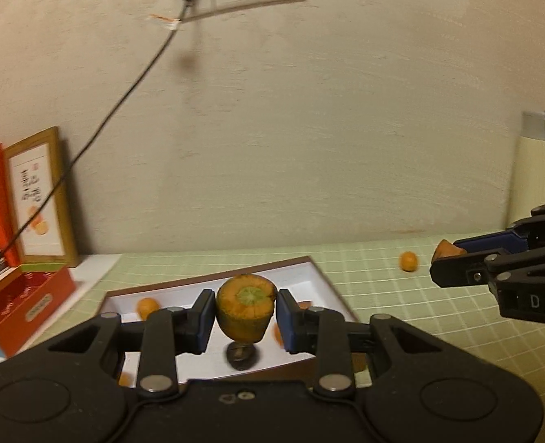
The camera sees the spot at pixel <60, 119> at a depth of 585 mm.
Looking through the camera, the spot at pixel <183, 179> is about 612 mm away.
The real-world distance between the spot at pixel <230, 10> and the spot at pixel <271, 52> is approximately 121 mm.
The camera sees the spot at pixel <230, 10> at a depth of 478 mm.
